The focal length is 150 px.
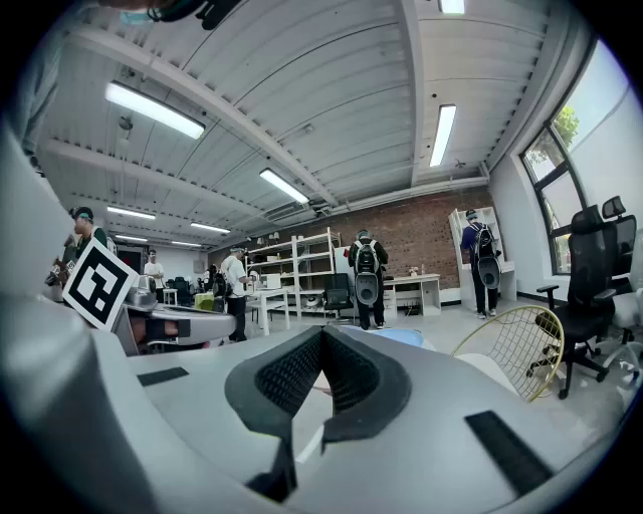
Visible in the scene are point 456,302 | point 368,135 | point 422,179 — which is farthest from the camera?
point 422,179

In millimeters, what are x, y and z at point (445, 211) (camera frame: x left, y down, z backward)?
(-2631, -877, -2723)

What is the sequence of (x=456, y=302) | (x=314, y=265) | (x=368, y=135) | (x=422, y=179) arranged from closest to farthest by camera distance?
(x=368, y=135) < (x=456, y=302) < (x=422, y=179) < (x=314, y=265)

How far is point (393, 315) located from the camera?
8.480 ft

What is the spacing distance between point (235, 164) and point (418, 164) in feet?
10.137

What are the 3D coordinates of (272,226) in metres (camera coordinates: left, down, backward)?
(1.678, -0.843, -4.846)

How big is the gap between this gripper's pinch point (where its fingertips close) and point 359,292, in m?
2.143

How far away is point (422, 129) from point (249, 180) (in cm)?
290.7

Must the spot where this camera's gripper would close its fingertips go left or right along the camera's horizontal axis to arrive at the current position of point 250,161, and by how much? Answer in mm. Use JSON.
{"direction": "left", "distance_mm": 1155}

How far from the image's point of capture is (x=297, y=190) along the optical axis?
257.2 cm

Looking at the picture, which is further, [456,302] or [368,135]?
[456,302]

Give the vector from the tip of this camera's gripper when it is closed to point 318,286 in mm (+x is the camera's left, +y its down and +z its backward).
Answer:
(114, 842, -3753)

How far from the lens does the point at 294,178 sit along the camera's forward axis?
271.0 centimetres

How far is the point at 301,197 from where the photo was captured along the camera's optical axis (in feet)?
9.070

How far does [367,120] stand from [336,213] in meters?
2.341

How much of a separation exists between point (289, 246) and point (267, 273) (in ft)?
4.285

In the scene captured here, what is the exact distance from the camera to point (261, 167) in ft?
7.470

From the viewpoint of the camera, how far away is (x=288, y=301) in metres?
4.050

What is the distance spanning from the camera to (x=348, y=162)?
238.4cm

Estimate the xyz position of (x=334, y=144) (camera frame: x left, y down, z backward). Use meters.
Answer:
(-0.153, -1.593, -1.973)

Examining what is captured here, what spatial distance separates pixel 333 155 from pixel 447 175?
8.746 ft

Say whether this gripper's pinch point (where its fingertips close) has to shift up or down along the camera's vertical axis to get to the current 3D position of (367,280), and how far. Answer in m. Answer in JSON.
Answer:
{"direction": "down", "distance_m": 0.359}

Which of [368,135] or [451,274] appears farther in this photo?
[451,274]

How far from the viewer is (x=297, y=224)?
4.465 m

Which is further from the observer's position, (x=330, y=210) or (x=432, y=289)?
(x=330, y=210)

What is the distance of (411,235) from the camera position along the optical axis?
9.984 feet

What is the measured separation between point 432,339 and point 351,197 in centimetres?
335.3
